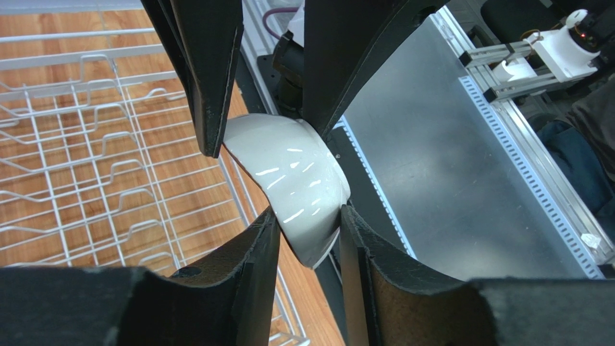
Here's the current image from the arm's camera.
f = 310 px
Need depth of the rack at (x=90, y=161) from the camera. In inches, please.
The rack at (x=90, y=161) sits about 16.6 in away.
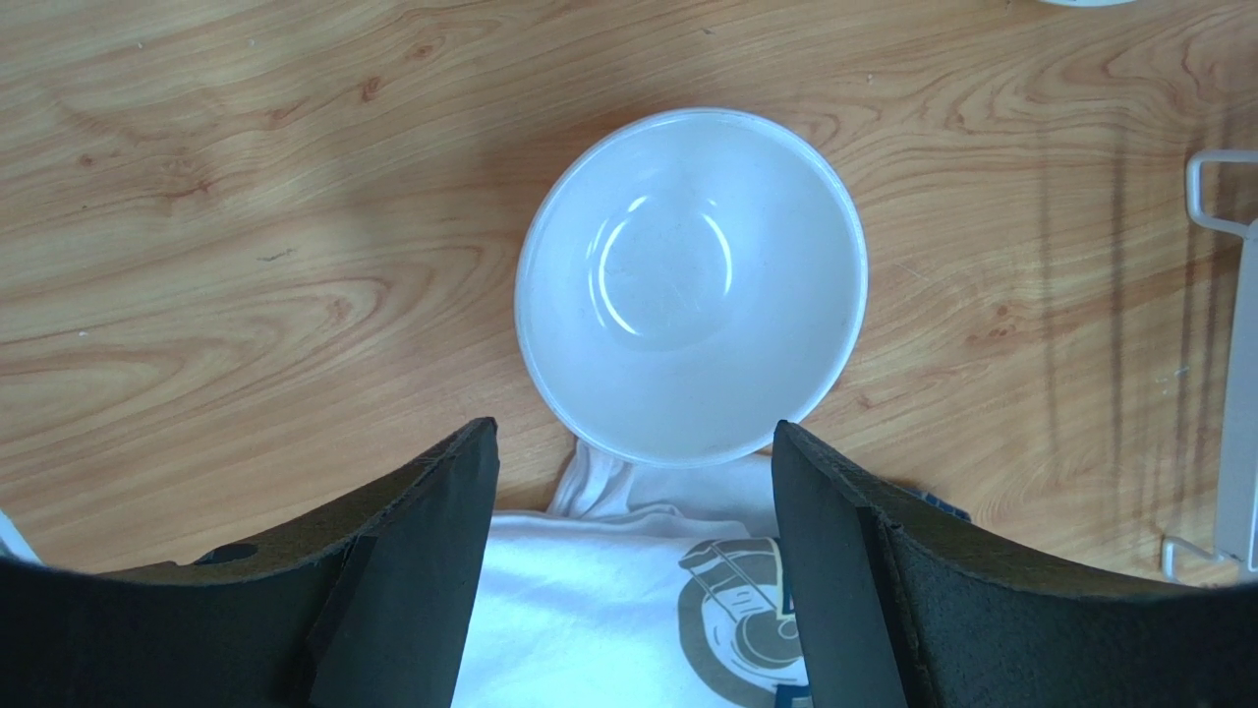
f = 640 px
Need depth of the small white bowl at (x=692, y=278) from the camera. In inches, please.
The small white bowl at (x=692, y=278) sits about 9.6 in away.
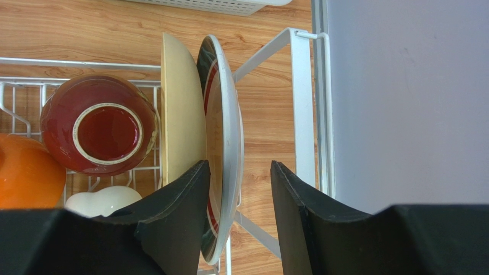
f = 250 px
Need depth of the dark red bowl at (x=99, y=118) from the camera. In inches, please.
The dark red bowl at (x=99, y=118) sits about 8.9 in away.
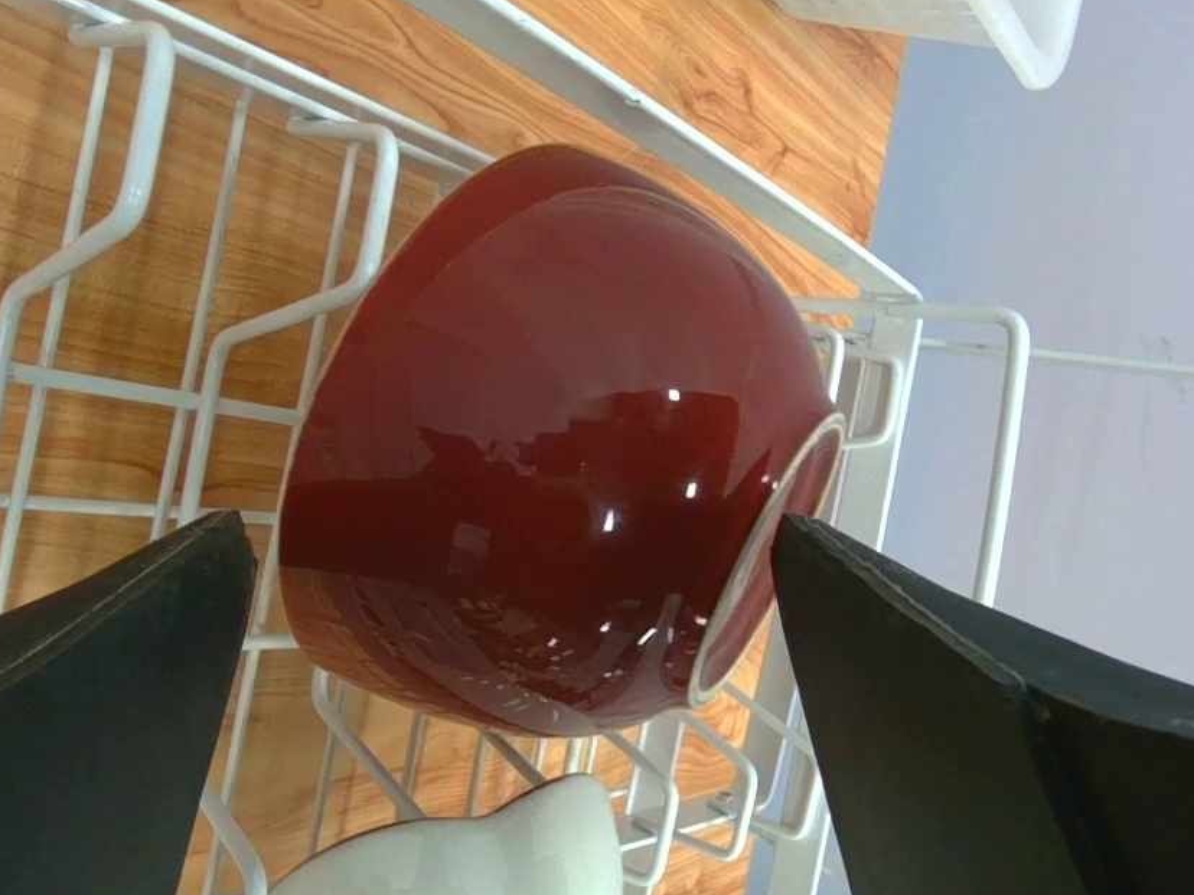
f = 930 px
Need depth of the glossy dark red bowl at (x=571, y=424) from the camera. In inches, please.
The glossy dark red bowl at (x=571, y=424) sits about 5.4 in away.
